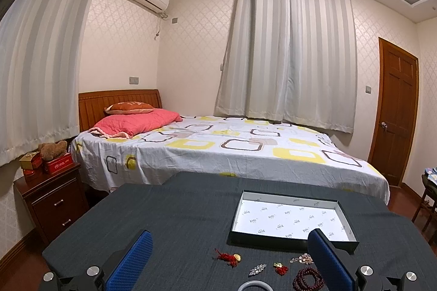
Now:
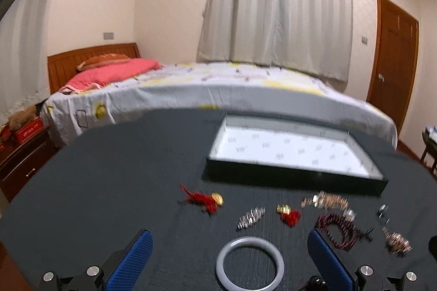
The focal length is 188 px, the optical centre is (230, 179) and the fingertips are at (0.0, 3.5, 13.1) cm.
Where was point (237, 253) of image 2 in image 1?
[248, 289]
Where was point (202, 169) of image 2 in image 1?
[227, 235]
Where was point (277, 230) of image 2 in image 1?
[273, 277]
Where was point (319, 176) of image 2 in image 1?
[304, 243]
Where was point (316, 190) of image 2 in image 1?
[302, 251]
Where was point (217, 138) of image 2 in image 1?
[237, 212]
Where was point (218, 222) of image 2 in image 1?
[237, 271]
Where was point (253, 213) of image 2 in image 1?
[259, 267]
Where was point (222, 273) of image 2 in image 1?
out of view
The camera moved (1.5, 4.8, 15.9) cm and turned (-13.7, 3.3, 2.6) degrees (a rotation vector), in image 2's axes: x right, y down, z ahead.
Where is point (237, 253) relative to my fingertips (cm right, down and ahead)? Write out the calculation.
In image 1: (248, 289)
Lens distortion: too large to triangulate
Estimated depth ≈ 19.3 cm
Right of the camera ≈ 0.7 cm
Down from the camera ≈ 8.1 cm
From the fingertips = (right, down, depth) - fingertips = (0.7, 8.1, 19.3) - (0.0, 3.5, 13.1) = (0.7, 4.6, 6.2) cm
Would closing now pinch that exact spot? no
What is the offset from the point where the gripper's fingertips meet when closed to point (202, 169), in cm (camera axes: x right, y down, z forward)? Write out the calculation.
In image 1: (227, 235)
Lens distortion: too large to triangulate
Estimated depth ≈ 31.1 cm
Right of the camera = (x - centre x) × depth / focal length = (202 - 230) × 31.1 / 188 = -4.6 cm
Down from the camera = (y - centre y) × depth / focal length = (169 - 179) × 31.1 / 188 = -1.7 cm
From the fingertips = (right, down, depth) - fingertips = (-4.6, -1.7, 31.1) - (0.0, 3.5, 13.1) = (-4.6, -5.2, 18.0) cm
Would closing now pinch that exact spot? no
